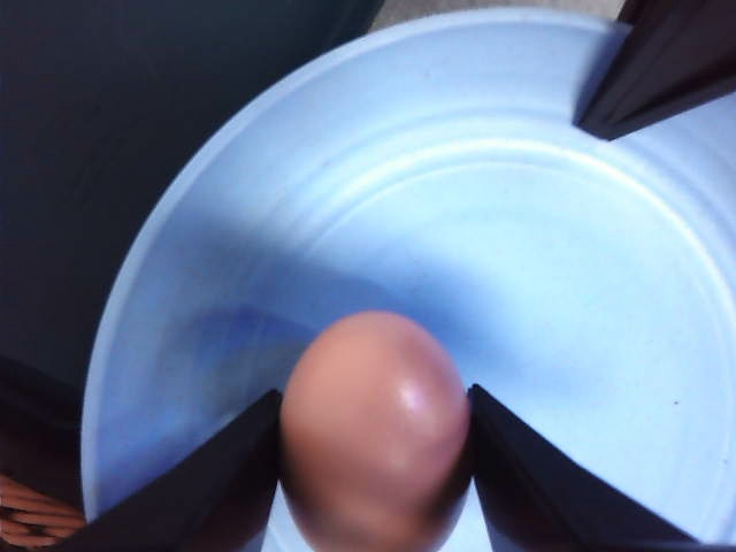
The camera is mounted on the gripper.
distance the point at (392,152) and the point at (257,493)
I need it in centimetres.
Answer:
~9 centimeters
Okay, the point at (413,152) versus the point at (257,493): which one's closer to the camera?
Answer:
The point at (257,493)
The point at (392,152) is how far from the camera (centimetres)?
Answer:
~14 centimeters
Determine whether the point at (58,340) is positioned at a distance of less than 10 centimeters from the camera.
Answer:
No
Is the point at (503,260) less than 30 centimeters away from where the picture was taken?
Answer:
Yes
